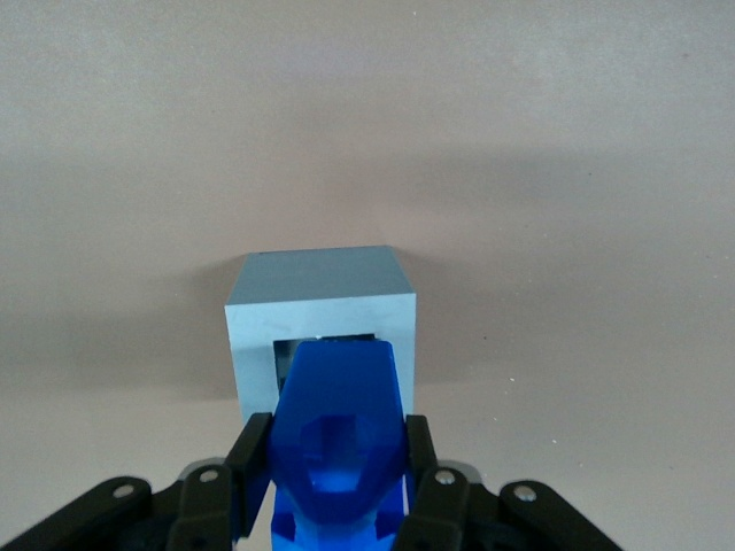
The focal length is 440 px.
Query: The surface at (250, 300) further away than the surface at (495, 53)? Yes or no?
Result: No
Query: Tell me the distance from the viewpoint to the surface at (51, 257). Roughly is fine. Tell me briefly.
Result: Around 10 inches.
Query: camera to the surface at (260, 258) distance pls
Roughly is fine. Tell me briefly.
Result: About 10 inches from the camera.
